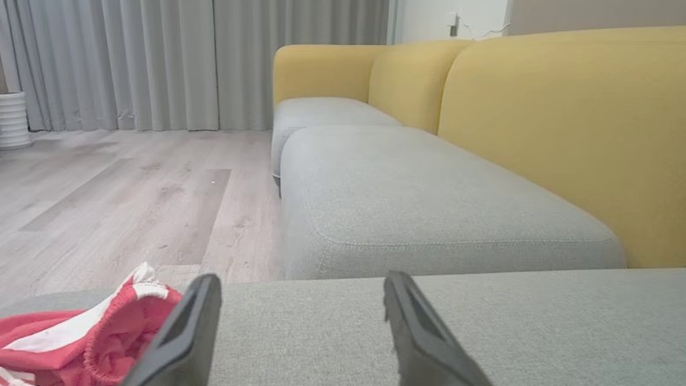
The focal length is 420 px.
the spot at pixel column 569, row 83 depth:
101 cm.
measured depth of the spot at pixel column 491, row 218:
75 cm.
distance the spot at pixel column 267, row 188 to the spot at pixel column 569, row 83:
139 cm.
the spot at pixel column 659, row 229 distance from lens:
75 cm.
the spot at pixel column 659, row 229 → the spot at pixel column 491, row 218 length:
28 cm.
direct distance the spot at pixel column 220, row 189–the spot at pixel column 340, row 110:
70 cm.
